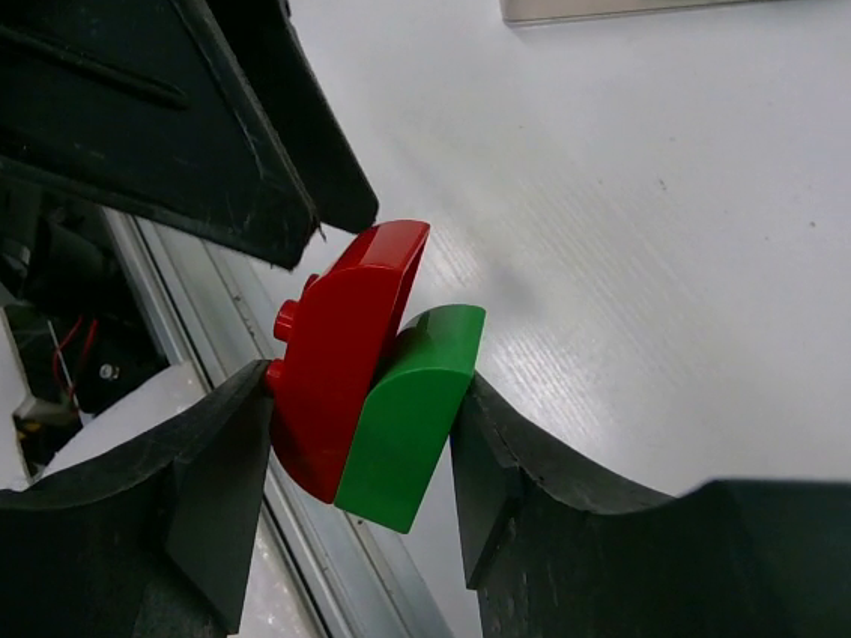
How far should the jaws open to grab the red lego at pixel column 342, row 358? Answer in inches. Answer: about 1.0 inches
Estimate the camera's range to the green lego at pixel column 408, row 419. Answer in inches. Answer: about 4.9 inches
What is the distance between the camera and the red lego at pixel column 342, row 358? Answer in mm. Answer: about 122 millimetres
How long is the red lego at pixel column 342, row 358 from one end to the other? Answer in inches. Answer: about 2.3 inches
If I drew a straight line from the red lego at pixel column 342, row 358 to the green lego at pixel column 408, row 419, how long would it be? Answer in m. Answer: about 0.019 metres
